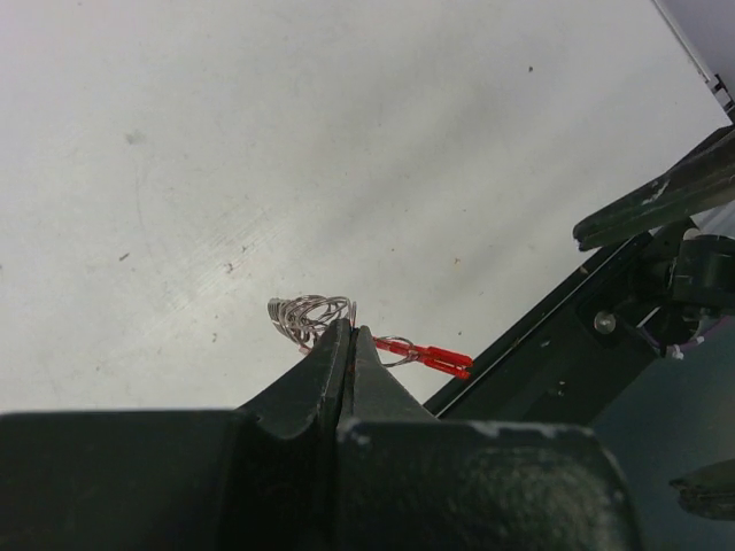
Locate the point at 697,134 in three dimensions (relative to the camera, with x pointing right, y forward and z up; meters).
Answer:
(0.440, 0.590, 0.193)

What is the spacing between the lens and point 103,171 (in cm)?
48.2

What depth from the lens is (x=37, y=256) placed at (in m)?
0.474

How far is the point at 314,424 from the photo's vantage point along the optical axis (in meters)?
0.069

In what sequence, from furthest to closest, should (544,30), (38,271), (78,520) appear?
(544,30), (38,271), (78,520)

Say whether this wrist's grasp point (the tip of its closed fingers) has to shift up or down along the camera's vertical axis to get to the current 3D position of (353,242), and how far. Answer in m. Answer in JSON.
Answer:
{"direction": "up", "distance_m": 0.061}

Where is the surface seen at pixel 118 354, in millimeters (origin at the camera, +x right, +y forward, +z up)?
(-267, 486, -80)

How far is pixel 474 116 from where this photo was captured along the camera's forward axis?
1.782 ft

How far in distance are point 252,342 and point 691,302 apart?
1.514 feet

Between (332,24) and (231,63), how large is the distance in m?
0.125

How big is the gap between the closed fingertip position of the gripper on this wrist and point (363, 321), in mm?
378

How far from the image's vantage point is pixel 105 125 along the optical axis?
0.482 metres

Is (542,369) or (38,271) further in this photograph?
(542,369)

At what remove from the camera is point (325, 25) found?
0.516m

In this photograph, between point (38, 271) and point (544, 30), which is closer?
point (38, 271)

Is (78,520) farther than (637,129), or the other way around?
(637,129)

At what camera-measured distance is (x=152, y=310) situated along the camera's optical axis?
0.491 m

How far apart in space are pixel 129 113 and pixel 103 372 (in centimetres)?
28.3

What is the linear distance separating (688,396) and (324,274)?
19.98 inches

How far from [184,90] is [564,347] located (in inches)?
21.32

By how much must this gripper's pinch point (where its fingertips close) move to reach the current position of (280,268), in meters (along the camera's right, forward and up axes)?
(-0.090, 0.361, 0.031)

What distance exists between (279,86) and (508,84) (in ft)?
0.904

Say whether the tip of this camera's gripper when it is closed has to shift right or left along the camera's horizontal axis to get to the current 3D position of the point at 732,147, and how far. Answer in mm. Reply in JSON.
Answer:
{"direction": "right", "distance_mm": 105}

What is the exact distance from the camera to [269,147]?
1.666 ft

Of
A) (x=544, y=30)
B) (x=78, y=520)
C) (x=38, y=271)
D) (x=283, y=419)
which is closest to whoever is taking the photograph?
(x=78, y=520)

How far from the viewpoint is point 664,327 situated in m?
0.577

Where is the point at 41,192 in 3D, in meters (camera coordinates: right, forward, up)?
(-0.343, 0.474, 0.094)
